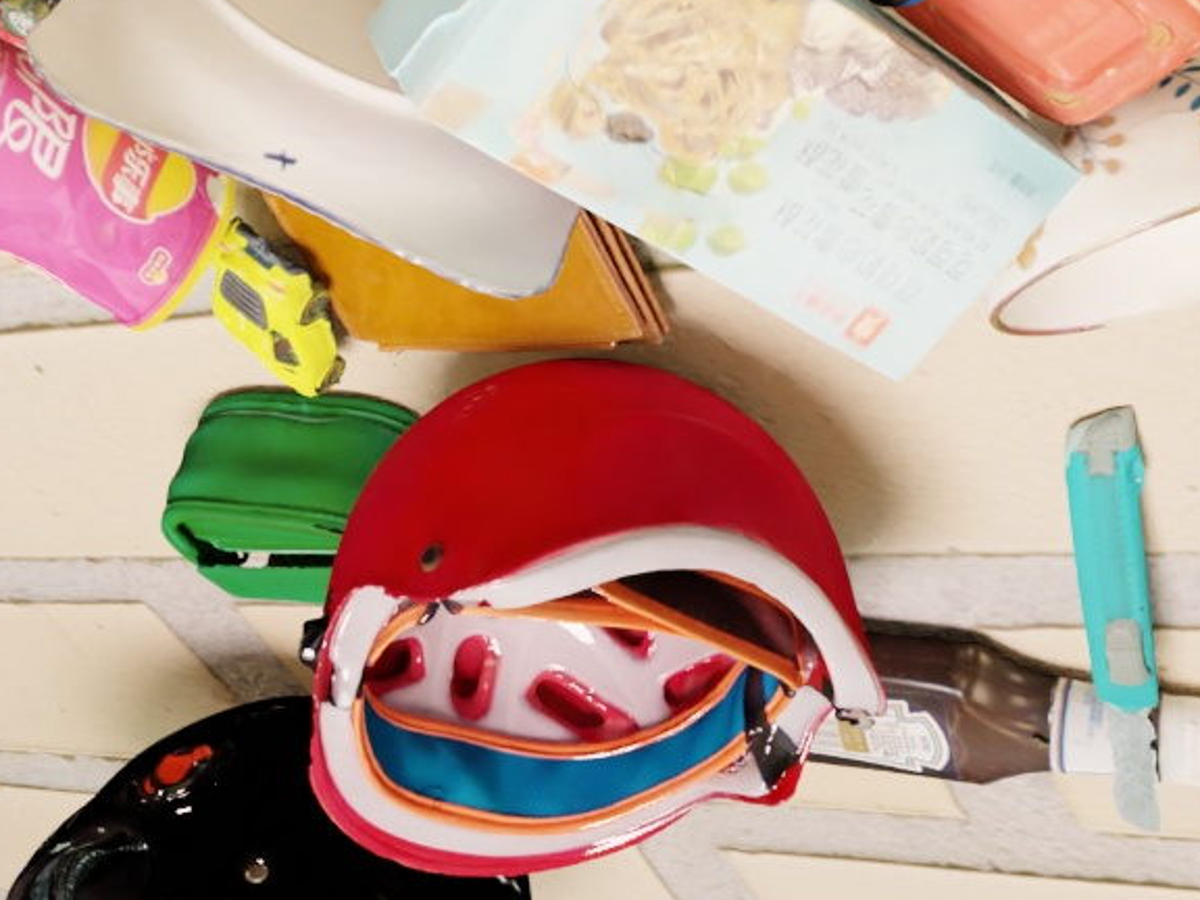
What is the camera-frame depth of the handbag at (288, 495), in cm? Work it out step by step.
Edges: (343, 392), (238, 599)
Real span across the view: about 10.4 cm
Apparent span = sqrt((343 - 238)^2 + (599 - 392)^2) = 232 px
Focal length: about 1910 px
Depth = focal length * real span / apparent span = 1910 * 10.4 / 232 = 85.6 cm
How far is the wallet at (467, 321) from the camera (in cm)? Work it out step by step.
Edges: (263, 195), (669, 328)
Real span across the view: about 15.8 cm
Apparent span = sqrt((669 - 263)^2 + (328 - 195)^2) = 427 px
Depth = focal length * real span / apparent span = 1910 * 15.8 / 427 = 70.7 cm
